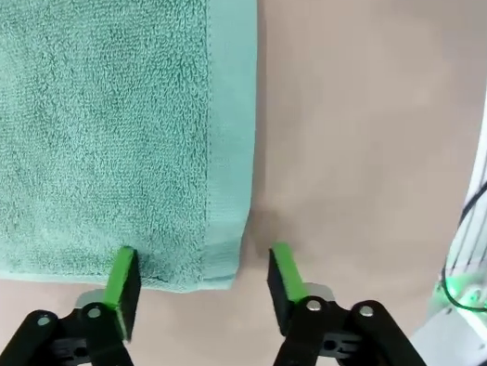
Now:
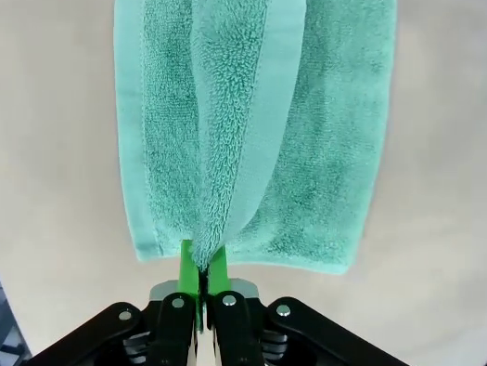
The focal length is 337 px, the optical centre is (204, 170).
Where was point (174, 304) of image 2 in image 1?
on the gripper
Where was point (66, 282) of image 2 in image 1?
out of view
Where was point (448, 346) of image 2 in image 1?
out of view
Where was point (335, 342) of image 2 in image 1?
on the gripper
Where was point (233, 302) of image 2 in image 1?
on the gripper
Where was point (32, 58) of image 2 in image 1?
out of view
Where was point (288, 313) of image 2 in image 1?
on the gripper
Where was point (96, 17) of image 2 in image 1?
out of view
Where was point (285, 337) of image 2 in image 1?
on the gripper
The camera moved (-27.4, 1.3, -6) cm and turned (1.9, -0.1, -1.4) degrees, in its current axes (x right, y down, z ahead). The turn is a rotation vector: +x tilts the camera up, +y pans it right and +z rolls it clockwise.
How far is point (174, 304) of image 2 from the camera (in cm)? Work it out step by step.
In image 1: it moves with the camera, so can't triangulate
Estimated depth ≈ 10.4 cm
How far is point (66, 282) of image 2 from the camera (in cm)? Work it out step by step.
In image 1: out of view, so can't triangulate
Estimated depth ≈ 24.2 cm
